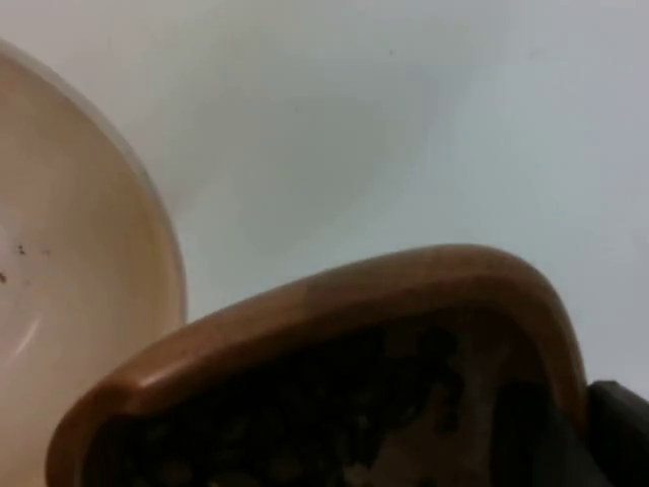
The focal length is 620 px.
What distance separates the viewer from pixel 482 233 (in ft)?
1.165

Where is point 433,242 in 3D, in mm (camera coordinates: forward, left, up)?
(345, -62, 10)

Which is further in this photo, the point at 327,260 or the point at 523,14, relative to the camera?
the point at 523,14

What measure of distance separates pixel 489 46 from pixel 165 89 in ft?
0.607

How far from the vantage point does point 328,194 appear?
1.073 feet

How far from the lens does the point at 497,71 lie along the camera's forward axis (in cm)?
35.9

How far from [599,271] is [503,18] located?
0.529 feet

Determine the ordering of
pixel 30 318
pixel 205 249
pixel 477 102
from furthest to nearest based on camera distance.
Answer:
pixel 477 102
pixel 205 249
pixel 30 318

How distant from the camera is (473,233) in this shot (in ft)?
1.160

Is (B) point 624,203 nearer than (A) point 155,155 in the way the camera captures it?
No

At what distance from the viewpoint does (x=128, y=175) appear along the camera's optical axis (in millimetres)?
293

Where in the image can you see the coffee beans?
[335, 407]

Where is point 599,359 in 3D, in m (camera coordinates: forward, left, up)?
(0.379, -0.168, -0.060)

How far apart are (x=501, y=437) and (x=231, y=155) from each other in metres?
0.230

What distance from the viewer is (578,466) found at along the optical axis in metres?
0.087

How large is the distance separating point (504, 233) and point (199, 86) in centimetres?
18.8

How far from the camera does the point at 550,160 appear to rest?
14.55 inches

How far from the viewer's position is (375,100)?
0.336 m
